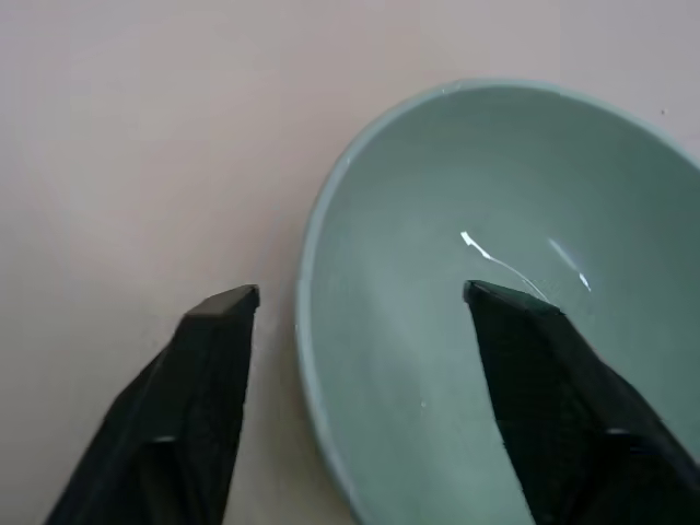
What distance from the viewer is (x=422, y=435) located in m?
0.122

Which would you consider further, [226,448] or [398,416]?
[398,416]

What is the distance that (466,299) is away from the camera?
10.3 cm

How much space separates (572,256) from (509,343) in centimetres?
9.3

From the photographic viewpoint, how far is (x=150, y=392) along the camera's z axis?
62 mm

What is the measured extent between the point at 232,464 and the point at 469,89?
0.101m

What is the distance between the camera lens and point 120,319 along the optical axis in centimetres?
12.6

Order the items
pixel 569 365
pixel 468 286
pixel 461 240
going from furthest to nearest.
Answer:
pixel 461 240, pixel 468 286, pixel 569 365

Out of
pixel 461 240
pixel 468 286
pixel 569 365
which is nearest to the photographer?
pixel 569 365

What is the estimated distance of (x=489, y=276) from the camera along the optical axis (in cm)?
15.2

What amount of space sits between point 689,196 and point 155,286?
0.166 m

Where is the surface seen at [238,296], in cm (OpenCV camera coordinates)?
(-2.1, 0.7, 8.7)

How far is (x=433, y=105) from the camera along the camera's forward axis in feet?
0.348

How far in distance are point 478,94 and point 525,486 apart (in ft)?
0.296

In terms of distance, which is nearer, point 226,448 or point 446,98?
point 226,448

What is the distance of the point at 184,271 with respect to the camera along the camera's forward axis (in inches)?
5.35

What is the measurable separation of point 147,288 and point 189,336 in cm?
7.1

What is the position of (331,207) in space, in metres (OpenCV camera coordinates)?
(-0.003, -0.013, 0.104)

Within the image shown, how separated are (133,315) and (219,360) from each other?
0.231 ft

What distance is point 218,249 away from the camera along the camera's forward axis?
0.141 meters

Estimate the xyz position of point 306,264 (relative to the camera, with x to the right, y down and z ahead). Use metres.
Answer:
(-0.009, 0.000, 0.099)

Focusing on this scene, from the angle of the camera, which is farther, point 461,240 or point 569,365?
point 461,240

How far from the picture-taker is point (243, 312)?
0.277 feet
